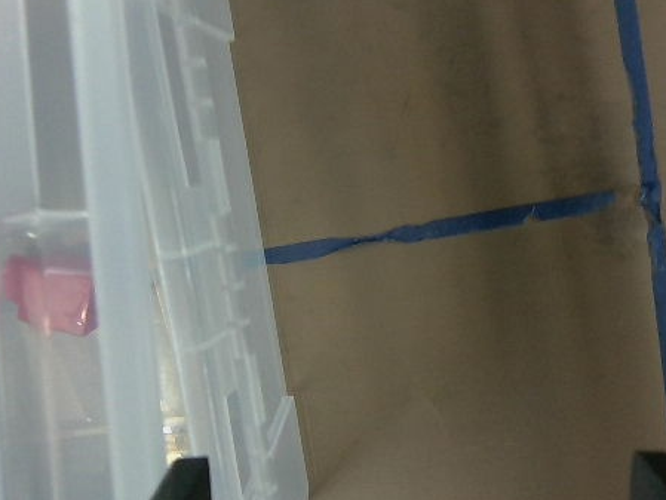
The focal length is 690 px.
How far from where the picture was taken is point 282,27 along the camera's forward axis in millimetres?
343

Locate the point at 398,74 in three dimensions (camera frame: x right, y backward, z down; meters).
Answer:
(0.033, -0.340, -0.088)

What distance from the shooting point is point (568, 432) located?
36.4cm

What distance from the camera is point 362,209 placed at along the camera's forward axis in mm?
355

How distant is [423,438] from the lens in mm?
374

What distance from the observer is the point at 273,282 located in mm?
369

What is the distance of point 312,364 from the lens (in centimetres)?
37.4

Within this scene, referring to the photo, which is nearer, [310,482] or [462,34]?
[462,34]

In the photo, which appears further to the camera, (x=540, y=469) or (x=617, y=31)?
(x=540, y=469)

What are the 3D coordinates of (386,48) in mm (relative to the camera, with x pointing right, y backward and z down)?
(27, -338, -101)

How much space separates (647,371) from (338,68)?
0.223 metres

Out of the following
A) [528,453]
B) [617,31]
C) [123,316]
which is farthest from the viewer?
[528,453]

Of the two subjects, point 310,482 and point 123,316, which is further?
point 310,482

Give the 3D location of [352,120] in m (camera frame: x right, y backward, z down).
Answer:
(0.010, -0.347, -0.066)

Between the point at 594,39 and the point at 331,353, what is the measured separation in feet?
0.686

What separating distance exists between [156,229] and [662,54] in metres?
0.249

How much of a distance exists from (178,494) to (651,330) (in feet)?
0.950

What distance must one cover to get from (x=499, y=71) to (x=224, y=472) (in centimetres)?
22.3

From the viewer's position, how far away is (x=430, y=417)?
1.219 feet

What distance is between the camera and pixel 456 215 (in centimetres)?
35.0

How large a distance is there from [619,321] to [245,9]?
24.9cm

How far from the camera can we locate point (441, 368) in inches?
14.40

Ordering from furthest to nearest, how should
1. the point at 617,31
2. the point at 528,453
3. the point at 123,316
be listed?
the point at 528,453 → the point at 617,31 → the point at 123,316
